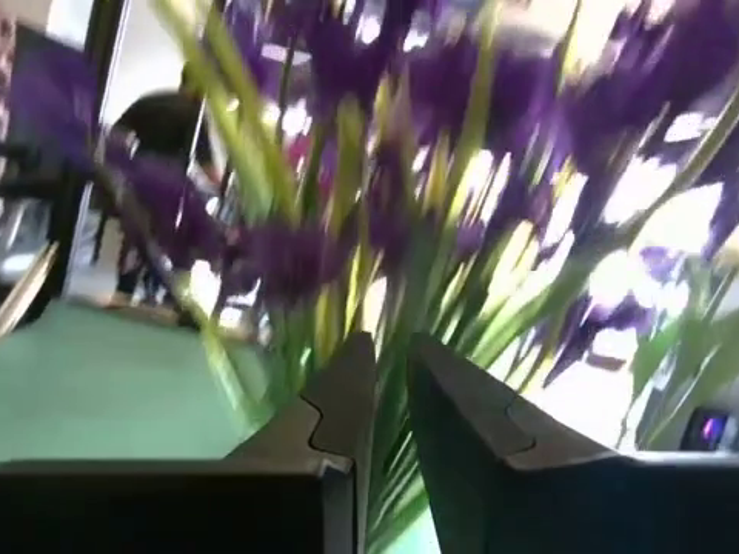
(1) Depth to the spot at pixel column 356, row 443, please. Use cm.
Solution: 6.3
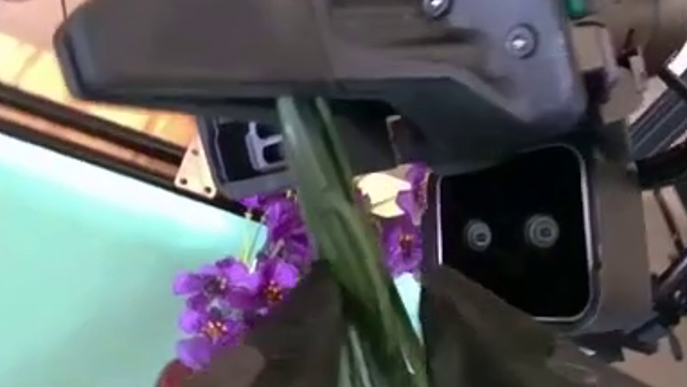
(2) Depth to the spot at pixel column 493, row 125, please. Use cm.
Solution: 10.2
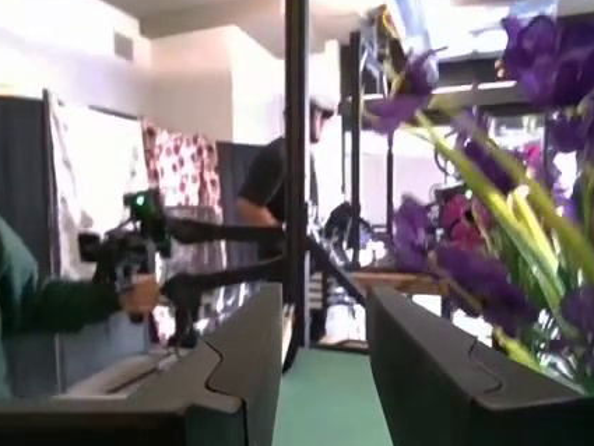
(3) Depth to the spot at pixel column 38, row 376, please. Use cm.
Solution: 266.0
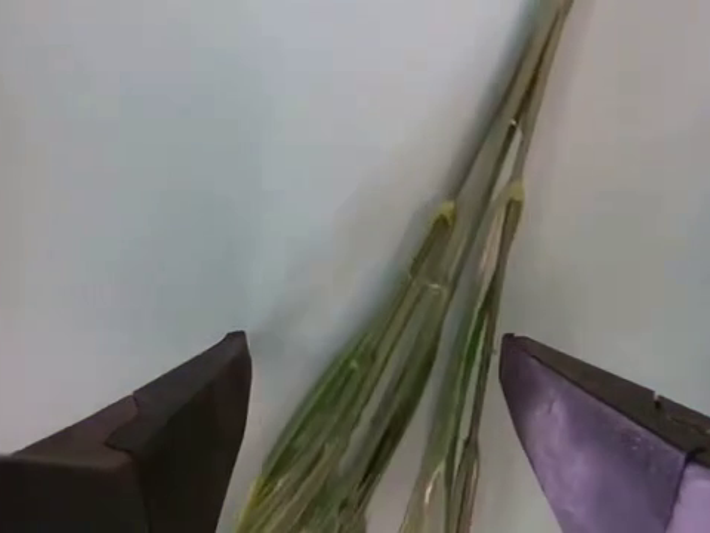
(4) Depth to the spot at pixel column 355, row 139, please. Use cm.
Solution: 10.1
